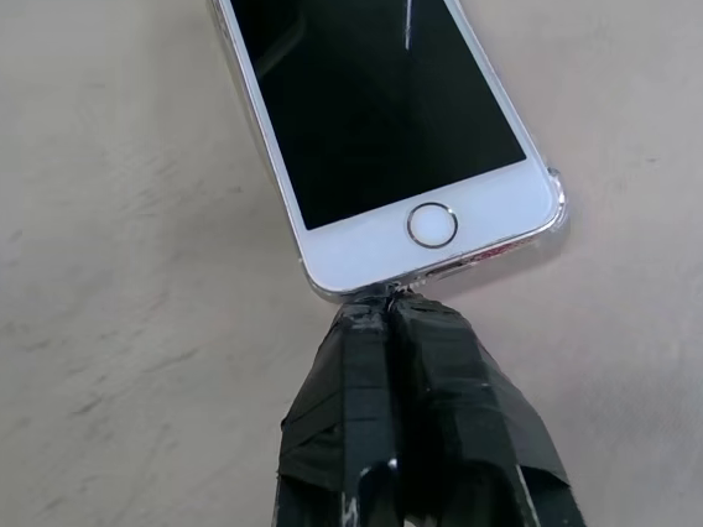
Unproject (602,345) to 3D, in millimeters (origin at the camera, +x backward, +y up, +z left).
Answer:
(-107, -18, -54)

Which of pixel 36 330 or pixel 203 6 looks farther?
pixel 203 6

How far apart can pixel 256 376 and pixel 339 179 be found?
1.85 inches

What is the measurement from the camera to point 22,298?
112mm

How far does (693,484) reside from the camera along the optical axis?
9.8 centimetres

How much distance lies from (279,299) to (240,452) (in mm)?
34

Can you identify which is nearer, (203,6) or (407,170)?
(407,170)

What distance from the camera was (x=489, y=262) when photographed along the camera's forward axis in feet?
0.365

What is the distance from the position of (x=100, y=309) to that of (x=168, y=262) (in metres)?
0.019

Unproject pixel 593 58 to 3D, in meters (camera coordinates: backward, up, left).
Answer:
(-0.125, 0.052, -0.061)

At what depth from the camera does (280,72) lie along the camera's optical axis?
11.8 cm

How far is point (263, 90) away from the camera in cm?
11.7

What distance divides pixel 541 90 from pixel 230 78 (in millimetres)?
79

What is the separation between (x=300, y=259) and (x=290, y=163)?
22 mm

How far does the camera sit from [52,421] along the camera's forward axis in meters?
0.104

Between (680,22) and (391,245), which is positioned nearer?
(391,245)

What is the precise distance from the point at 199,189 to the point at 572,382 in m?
0.096

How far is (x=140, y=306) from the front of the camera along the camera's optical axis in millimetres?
111

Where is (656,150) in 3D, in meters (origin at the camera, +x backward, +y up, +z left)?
(-0.117, 0.027, -0.072)

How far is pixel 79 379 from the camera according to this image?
107 mm

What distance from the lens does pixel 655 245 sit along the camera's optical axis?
0.367 ft
